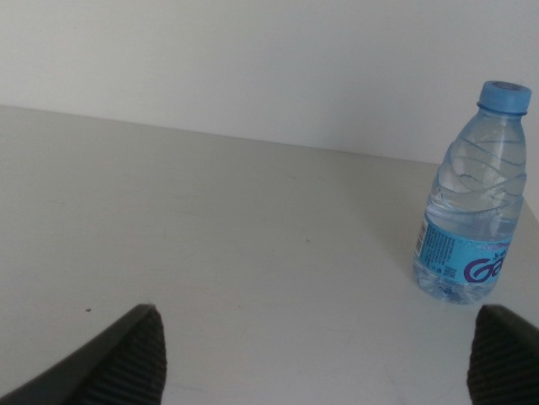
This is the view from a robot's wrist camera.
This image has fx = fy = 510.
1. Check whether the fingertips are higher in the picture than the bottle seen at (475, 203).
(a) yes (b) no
(b)
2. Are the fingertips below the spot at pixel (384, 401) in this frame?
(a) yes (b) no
(b)
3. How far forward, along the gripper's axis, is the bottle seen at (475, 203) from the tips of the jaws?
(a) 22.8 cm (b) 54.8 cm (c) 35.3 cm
(a)
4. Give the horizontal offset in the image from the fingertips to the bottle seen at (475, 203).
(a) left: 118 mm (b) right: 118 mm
(b)
